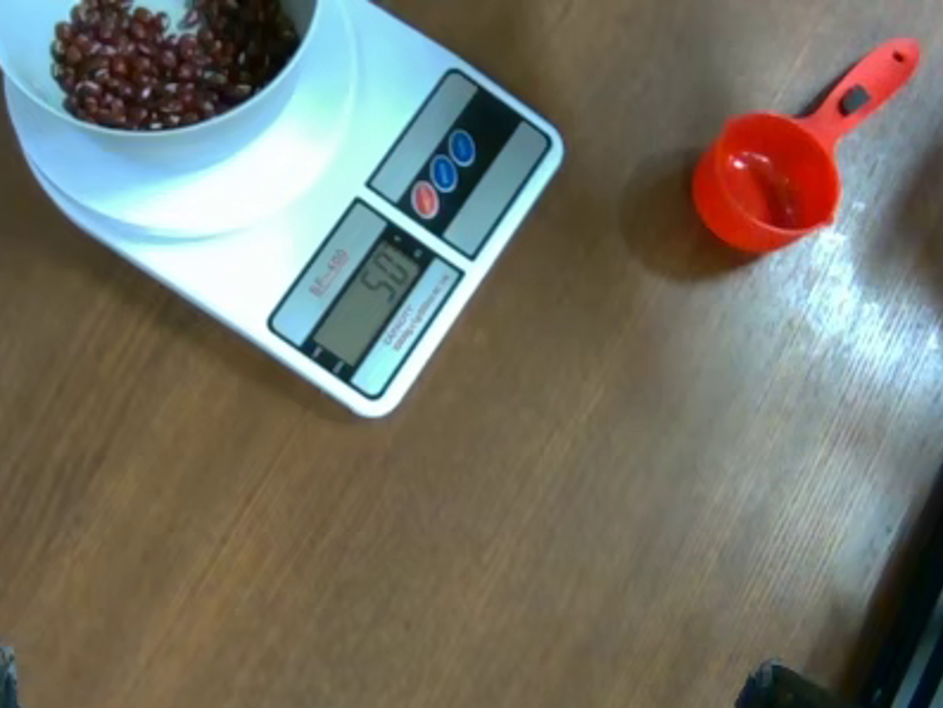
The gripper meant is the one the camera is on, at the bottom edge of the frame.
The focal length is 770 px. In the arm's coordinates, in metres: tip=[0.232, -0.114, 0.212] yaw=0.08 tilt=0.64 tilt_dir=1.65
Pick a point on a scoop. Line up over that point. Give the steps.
Scoop: at (763, 177)
Going straight down, the gripper lands at: (386, 610)
Error right in the image ≈ 0.167 m
Error up in the image ≈ 0.189 m
Image right, in the arm's axes = (cos(yaw), sin(yaw)) = (cos(0.08), sin(0.08)) = (0.997, 0.080)
Image up, in the arm's axes = (-sin(yaw), cos(yaw)) = (-0.080, 0.997)
Move = error right × image right + error up × image up = 0.167 × (0.997, 0.080) + 0.189 × (-0.080, 0.997) = (0.151, 0.202) m
Goal = tip + move = (0.232, -0.114) + (0.151, 0.202) = (0.383, 0.088) m
Length of the move = √(0.151² + 0.202²) = 0.252 m
Lined up to begin with (within 0.02 m)? 0.252 ≥ 0.02, so no
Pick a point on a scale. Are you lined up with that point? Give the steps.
Scale: at (326, 238)
Going straight down, the gripper lands at: (386, 610)
Error right in the image ≈ -0.025 m
Error up in the image ≈ 0.150 m
Image right, in the arm's axes = (cos(yaw), sin(yaw)) = (cos(0.08), sin(0.08)) = (0.997, 0.080)
Image up, in the arm's axes = (-sin(yaw), cos(yaw)) = (-0.080, 0.997)
Move = error right × image right + error up × image up = -0.025 × (0.997, 0.080) + 0.150 × (-0.080, 0.997) = (-0.037, 0.148) m
Goal = tip + move = (0.232, -0.114) + (-0.037, 0.148) = (0.195, 0.034) m
Length of the move = √((-0.037)² + 0.148²) = 0.153 m
Lined up (within 0.02 m)? 0.153 ≥ 0.02, so no
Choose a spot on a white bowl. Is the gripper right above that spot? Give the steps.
White bowl: at (20, 51)
Going straight down, the gripper lands at: (386, 610)
Error right in the image ≈ -0.132 m
Error up in the image ≈ 0.197 m
Image right, in the arm's axes = (cos(yaw), sin(yaw)) = (cos(0.08), sin(0.08)) = (0.997, 0.080)
Image up, in the arm's axes = (-sin(yaw), cos(yaw)) = (-0.080, 0.997)
Move = error right × image right + error up × image up = -0.132 × (0.997, 0.080) + 0.197 × (-0.080, 0.997) = (-0.147, 0.186) m
Goal = tip + move = (0.232, -0.114) + (-0.147, 0.186) = (0.085, 0.072) m
Length of the move = √((-0.147)² + 0.186²) = 0.237 m
Lined up (within 0.02 m)? 0.237 ≥ 0.02, so no
